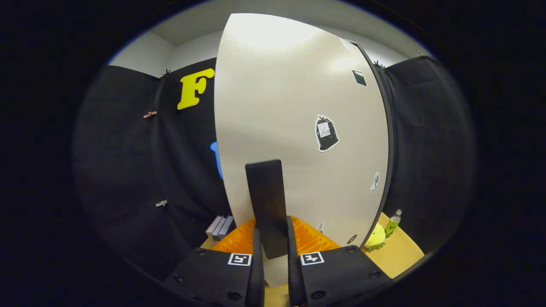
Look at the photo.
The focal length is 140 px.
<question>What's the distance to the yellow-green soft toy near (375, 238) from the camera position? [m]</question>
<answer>0.38 meters.</answer>
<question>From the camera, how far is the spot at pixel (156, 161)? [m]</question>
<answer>0.63 meters.</answer>
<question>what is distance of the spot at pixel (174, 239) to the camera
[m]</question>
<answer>0.61 meters.</answer>
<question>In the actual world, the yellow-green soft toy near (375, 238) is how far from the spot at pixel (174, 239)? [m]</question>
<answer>1.19 meters.</answer>
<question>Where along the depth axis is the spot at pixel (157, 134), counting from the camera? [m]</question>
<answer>0.61 meters.</answer>
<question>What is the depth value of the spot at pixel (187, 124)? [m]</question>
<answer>0.65 meters.</answer>
